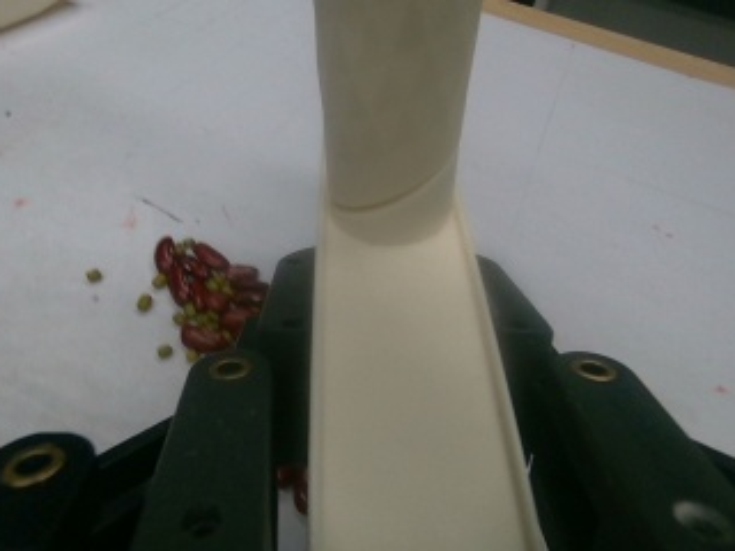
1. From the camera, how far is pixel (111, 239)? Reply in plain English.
Looking through the camera, pixel (111, 239) is about 18.0 cm away.
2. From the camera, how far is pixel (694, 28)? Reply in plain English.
Looking through the camera, pixel (694, 28) is about 138.7 cm away.
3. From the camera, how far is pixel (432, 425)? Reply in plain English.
Looking through the camera, pixel (432, 425) is about 7.1 cm away.
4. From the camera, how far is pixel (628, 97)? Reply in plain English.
Looking through the camera, pixel (628, 97) is about 31.6 cm away.
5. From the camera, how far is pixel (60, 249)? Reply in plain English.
Looking through the camera, pixel (60, 249) is about 17.4 cm away.
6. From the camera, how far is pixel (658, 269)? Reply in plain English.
Looking through the camera, pixel (658, 269) is about 21.7 cm away.
